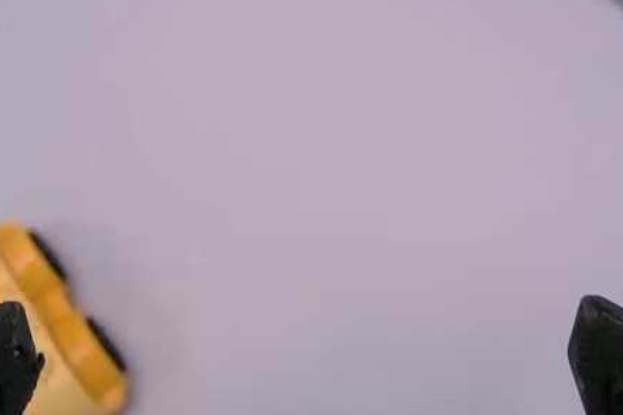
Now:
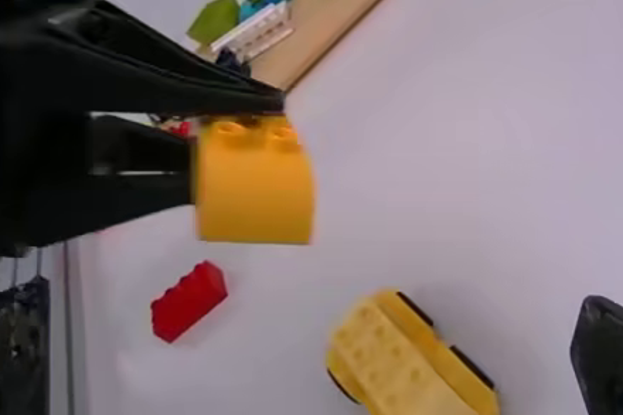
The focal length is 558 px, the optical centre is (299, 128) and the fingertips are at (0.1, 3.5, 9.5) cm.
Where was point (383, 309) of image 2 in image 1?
[1, 253]
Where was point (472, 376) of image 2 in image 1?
[102, 354]
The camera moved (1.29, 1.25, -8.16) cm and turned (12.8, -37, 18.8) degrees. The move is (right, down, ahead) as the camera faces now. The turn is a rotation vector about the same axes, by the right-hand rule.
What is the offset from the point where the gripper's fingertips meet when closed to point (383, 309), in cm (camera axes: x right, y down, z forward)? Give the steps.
Same point in image 1: (1, 253)
Lens distortion: small
Corrected for the turn = (1, 253) rotated by (-12.8, 37, -18.8) degrees = (450, 408)
Parallax in y = 408 − 309 = 99 px
Pixels from centre = 408 − 128 = 280 px
Depth = (focal length × move down − pixels from centre × move ahead) ÷ parallax = (558 × 1.25 − 280 × (-8.16)) ÷ 99 = (697.5 − (-2284.8)) ÷ 99 = 2982.3 ÷ 99 = 30.1 cm
Right of the camera = (x − centre x) × depth ÷ focal length = (383 − 299) × 30.1 ÷ 558 = 4.5 cm
Down from the camera = (y − centre y) × depth ÷ focal length = (309 − 128) × 30.1 ÷ 558 = 9.8 cm
Offset = (right, down, depth) − fingertips = (4.5, 9.8, 30.1) − (0.1, 3.5, 9.5) = (4.4, 6.3, 20.6) cm
Would closing now pinch that exact spot? no
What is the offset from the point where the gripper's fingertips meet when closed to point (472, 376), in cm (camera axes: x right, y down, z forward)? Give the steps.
Same point in image 1: (102, 354)
Lens distortion: small
Corrected for the turn = (102, 354) rotated by (-12.8, 37, -18.8) degrees = (594, 526)
Parallax in y = 526 − 376 = 150 px
Pixels from centre = 526 − 128 = 398 px
Depth = (focal length × move down − pixels from centre × move ahead) ÷ parallax = (558 × 1.25 − 398 × (-8.16)) ÷ 150 = (697.5 − (-3247.68)) ÷ 150 = 3945.18 ÷ 150 = 26.3 cm
Right of the camera = (x − centre x) × depth ÷ focal length = (472 − 299) × 26.3 ÷ 558 = 8.2 cm
Down from the camera = (y − centre y) × depth ÷ focal length = (376 − 128) × 26.3 ÷ 558 = 11.7 cm
Offset = (right, down, depth) − fingertips = (8.2, 11.7, 26.3) − (0.1, 3.5, 9.5) = (8.1, 8.2, 16.8) cm
Would closing now pinch that exact spot? no
